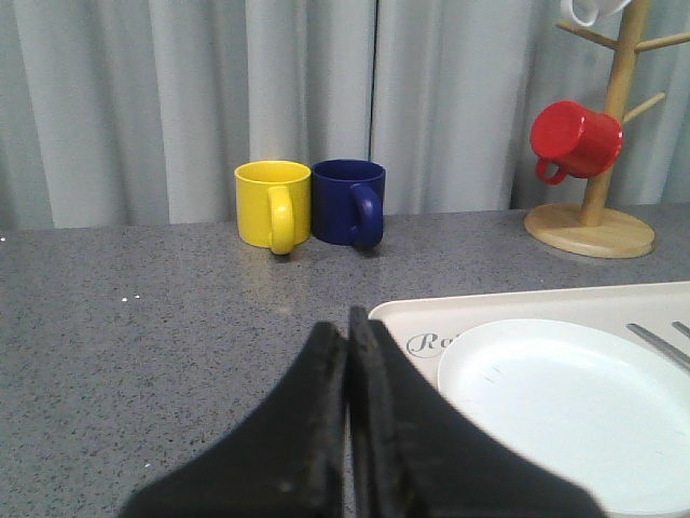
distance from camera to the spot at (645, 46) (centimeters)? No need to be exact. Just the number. 56
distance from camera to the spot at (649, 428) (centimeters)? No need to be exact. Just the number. 36
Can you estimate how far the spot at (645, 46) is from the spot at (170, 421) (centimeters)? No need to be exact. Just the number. 57
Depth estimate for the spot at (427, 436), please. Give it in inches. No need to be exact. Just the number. 3
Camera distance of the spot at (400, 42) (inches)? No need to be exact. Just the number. 24
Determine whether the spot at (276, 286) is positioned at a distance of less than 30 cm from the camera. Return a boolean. false
